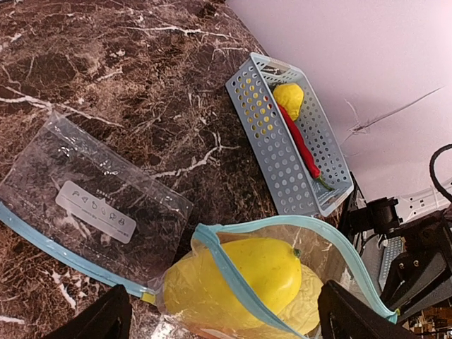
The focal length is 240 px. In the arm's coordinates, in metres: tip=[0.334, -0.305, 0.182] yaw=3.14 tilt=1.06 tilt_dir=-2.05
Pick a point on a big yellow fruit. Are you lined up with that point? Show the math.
Big yellow fruit: at (198, 296)
Going straight down, the gripper lands at: (118, 284)
Offset right in the picture ~ 0.026 m
Offset up in the picture ~ -0.002 m
Picture right, in the arm's axes = (cos(yaw), sin(yaw)) = (cos(3.14), sin(3.14)) = (-1.000, 0.002)
Picture up, in the arm's axes = (-sin(yaw), cos(yaw)) = (-0.002, -1.000)
Move = offset right * picture right + offset up * picture up = 0.026 * (-1.000, 0.002) + (-0.002) * (-0.002, -1.000) = (-0.026, 0.002) m
Goal = tip + move = (0.334, -0.305) + (-0.026, 0.002) = (0.308, -0.303) m
Length of the move = sqrt((-0.026)**2 + 0.002**2) = 0.026 m
Lined up (within 0.02 m)? 0.026 >= 0.02, so no
